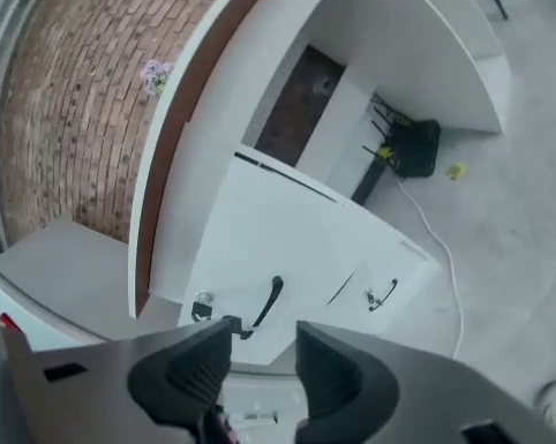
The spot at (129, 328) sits 382 mm from the camera.
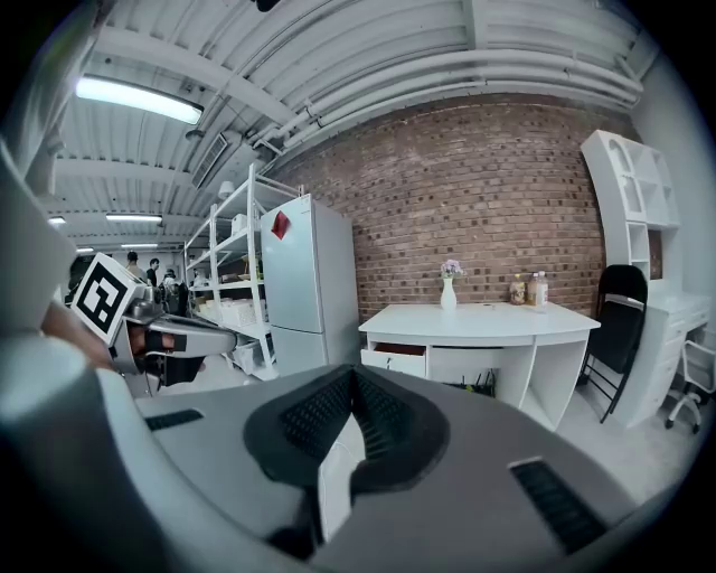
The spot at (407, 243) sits 1276 mm from the camera.
